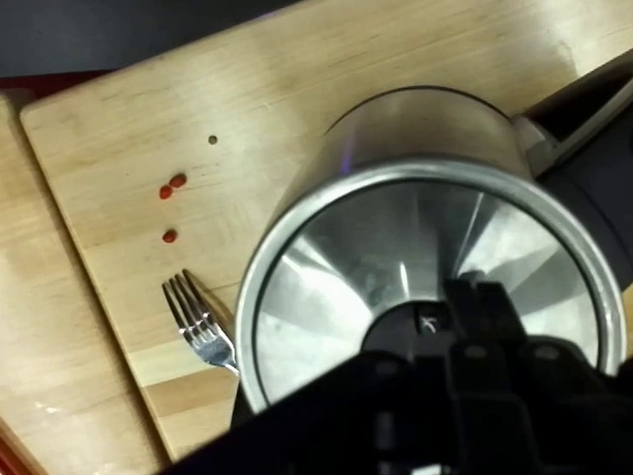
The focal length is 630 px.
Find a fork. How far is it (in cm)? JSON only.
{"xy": [200, 328], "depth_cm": 42.4}
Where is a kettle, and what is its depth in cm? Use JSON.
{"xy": [533, 200], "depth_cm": 17.2}
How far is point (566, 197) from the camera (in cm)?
17.7
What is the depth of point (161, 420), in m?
0.46
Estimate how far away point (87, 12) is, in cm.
134.0
